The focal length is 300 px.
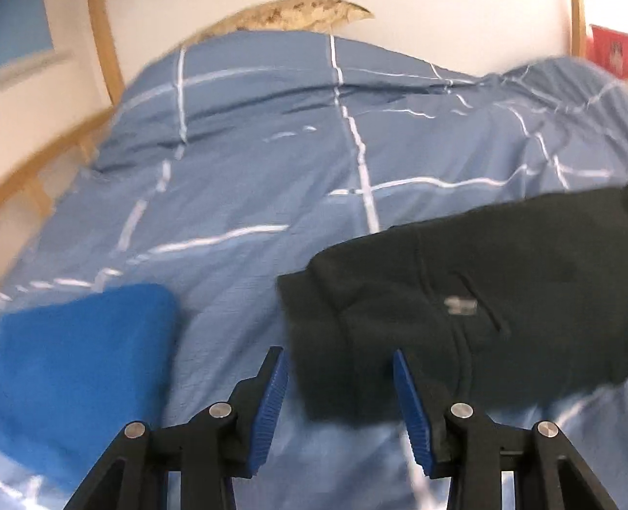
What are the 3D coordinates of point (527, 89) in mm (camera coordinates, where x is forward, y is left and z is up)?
(640, -629, 529)

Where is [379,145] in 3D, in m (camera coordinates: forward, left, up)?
(0.372, -0.083, 0.147)

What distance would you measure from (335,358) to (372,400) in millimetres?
29

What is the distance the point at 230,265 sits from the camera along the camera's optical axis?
0.877 ft

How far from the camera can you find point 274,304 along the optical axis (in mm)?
227

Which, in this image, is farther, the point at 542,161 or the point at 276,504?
the point at 542,161

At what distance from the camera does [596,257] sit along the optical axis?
0.609 feet

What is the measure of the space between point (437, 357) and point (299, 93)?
1.953ft

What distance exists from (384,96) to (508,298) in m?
0.591

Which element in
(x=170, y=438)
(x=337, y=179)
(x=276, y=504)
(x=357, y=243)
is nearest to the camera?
(x=170, y=438)

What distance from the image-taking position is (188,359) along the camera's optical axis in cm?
19.7

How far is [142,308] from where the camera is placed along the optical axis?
0.691 ft

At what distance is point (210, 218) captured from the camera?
0.326m

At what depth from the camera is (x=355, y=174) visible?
314 mm

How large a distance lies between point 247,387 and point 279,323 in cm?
12.5

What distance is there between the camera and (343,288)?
0.602 feet

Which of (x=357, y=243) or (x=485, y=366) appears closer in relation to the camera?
(x=485, y=366)

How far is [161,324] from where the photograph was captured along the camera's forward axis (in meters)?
0.207

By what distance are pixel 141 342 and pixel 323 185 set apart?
23.2 centimetres

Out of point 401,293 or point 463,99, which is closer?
point 401,293

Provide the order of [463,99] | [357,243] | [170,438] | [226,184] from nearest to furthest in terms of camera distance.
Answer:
[170,438]
[357,243]
[226,184]
[463,99]

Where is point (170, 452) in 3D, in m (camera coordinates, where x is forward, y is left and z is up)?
(0.061, 0.040, -0.051)

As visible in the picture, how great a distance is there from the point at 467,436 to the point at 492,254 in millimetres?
193
